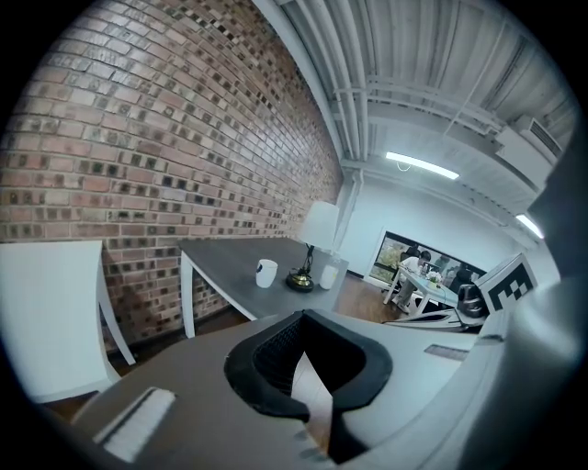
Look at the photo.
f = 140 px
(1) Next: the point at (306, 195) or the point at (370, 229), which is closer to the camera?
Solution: the point at (306, 195)
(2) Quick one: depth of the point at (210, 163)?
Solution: about 63.3 cm
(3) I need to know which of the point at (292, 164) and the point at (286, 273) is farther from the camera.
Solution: the point at (292, 164)
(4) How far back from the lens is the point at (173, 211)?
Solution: about 54.7 cm
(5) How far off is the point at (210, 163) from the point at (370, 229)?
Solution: about 334.0 cm
